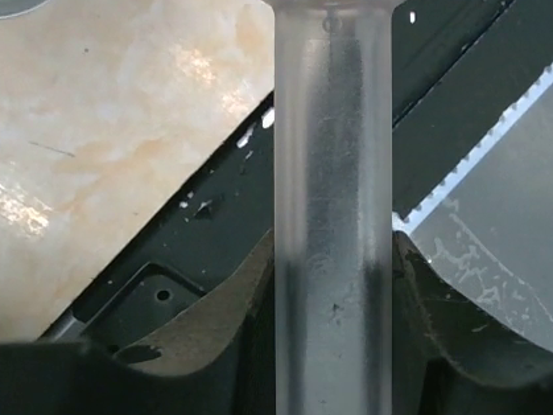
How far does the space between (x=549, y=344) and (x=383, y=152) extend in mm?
412

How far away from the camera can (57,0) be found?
0.250m

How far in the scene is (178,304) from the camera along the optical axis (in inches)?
12.77

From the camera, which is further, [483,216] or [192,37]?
[483,216]

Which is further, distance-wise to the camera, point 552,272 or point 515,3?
point 552,272

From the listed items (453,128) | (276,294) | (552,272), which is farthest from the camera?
(552,272)

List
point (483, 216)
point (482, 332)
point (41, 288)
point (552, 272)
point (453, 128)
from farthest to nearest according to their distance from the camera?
point (552, 272) > point (483, 216) > point (453, 128) > point (41, 288) > point (482, 332)

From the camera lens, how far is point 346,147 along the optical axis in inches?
4.42

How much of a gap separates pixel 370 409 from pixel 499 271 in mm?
320

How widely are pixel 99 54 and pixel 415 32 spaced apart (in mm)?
163

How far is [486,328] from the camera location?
3.40 inches

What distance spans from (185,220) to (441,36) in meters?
0.174

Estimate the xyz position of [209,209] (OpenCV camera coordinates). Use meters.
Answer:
(-0.035, 0.001, 0.313)

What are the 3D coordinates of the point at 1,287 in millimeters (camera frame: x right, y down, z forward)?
(-134, 39, 299)

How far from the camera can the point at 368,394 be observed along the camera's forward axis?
4.47 inches

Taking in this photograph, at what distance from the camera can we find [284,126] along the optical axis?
4.56 inches

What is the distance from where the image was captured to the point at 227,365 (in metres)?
0.071

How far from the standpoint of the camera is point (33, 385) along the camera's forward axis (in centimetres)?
3.5

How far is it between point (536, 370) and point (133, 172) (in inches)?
9.88

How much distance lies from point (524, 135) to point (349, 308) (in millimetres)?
291

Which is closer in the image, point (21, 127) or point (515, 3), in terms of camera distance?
point (21, 127)

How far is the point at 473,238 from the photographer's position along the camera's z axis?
1.241 feet

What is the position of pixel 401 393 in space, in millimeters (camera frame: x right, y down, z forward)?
(22, 32, 100)
